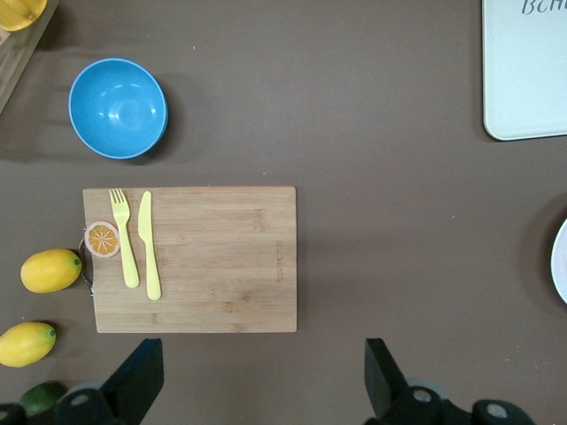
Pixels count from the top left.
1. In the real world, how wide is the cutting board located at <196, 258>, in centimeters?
about 24 centimeters
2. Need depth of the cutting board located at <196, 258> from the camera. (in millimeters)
about 541 millimeters
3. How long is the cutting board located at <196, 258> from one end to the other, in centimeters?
about 34 centimeters
